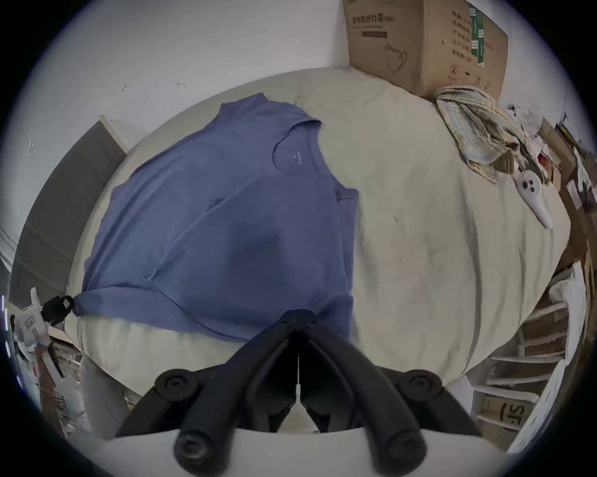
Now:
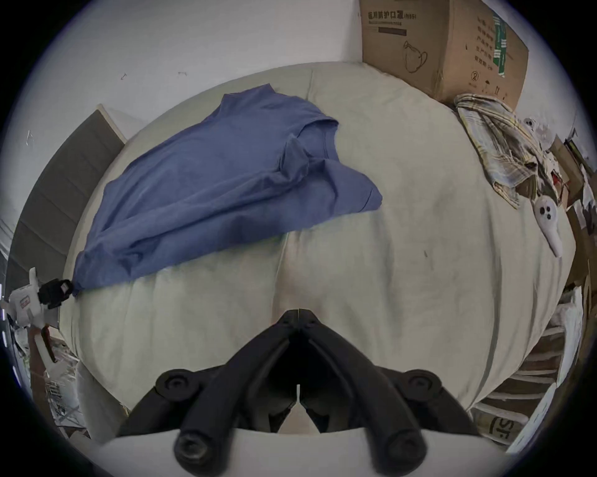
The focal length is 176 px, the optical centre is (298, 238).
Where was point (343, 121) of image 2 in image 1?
[326, 121]
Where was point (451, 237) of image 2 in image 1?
[422, 208]
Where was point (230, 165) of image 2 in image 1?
[230, 164]
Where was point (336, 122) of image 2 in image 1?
[319, 122]
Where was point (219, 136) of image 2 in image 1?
[219, 141]
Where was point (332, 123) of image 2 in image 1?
[316, 123]
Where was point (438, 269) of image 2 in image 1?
[410, 233]
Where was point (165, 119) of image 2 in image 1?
[166, 128]
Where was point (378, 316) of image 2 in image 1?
[355, 272]
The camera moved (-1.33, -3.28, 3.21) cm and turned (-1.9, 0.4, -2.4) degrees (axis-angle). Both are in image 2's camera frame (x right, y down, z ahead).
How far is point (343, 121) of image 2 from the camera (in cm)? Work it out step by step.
In image 1: (326, 121)
Lens distortion: too large to triangulate
Depth ≈ 24.0 cm
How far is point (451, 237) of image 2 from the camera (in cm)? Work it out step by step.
In image 1: (422, 208)
Lens distortion: too large to triangulate
Depth ≈ 13.5 cm
